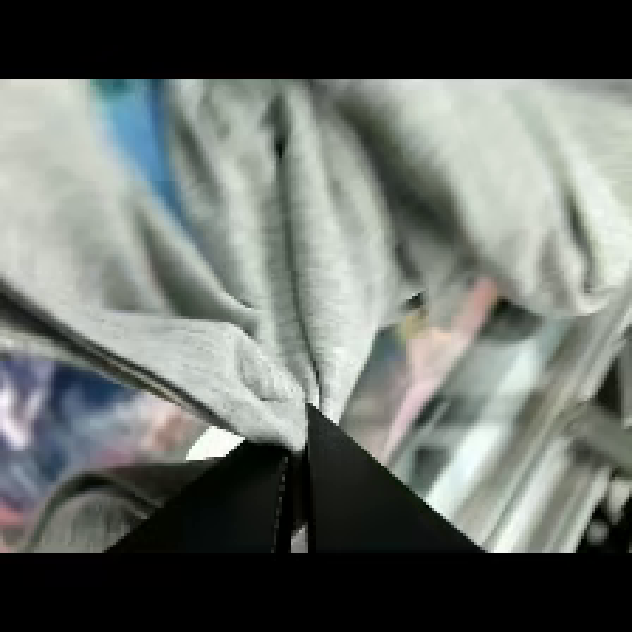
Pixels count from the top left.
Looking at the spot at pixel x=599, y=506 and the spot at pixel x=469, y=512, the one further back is the spot at pixel x=599, y=506.
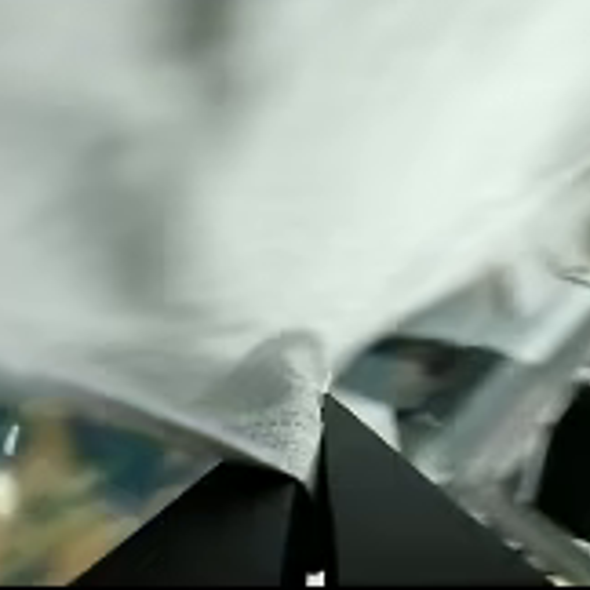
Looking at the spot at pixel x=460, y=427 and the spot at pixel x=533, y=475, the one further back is the spot at pixel x=533, y=475.
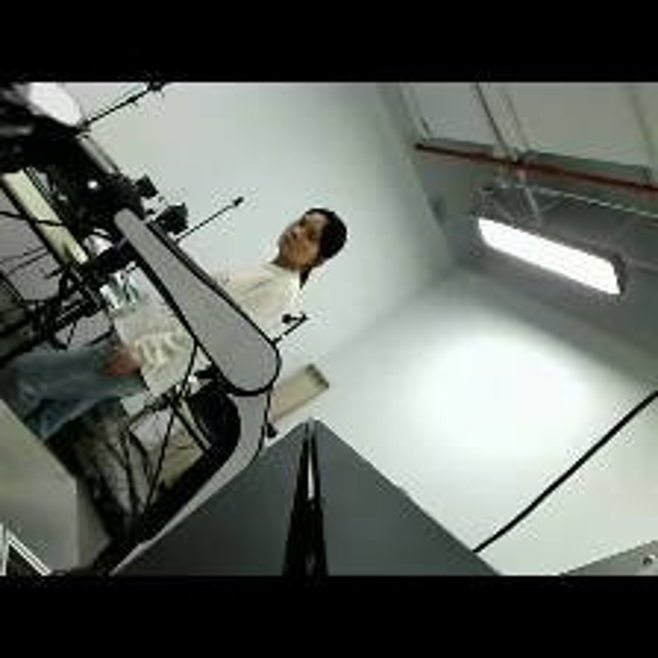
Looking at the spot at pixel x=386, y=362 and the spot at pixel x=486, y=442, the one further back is the spot at pixel x=386, y=362.
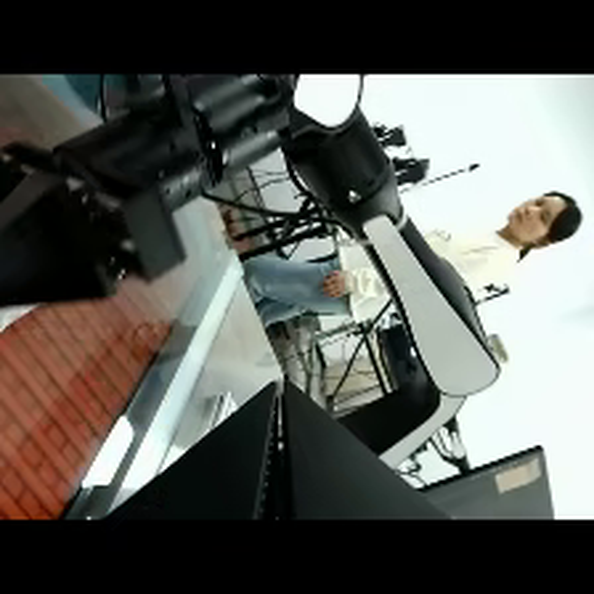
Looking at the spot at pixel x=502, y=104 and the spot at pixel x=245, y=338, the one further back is the spot at pixel x=502, y=104.
